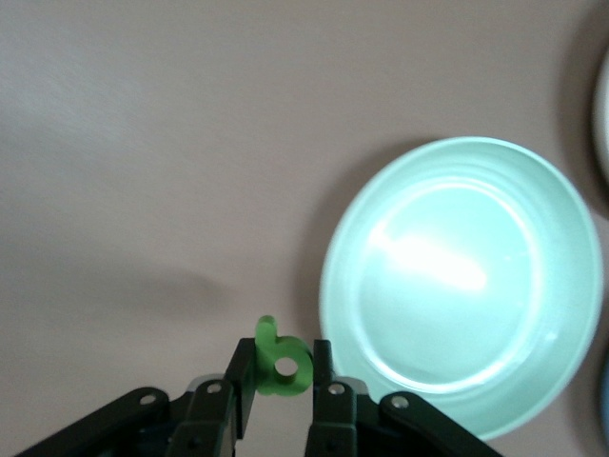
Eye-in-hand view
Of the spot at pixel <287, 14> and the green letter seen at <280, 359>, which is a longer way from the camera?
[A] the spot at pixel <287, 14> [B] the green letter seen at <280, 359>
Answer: [A]
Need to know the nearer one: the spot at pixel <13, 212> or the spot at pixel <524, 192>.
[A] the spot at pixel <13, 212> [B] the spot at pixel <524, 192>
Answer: [A]
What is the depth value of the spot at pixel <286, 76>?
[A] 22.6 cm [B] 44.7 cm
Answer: [A]
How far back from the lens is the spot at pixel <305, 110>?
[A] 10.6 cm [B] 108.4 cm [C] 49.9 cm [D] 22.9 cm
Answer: [D]
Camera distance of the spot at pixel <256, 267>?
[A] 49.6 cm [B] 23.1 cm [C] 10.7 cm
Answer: [B]
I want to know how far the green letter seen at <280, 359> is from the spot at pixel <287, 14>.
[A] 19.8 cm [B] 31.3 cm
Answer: [A]
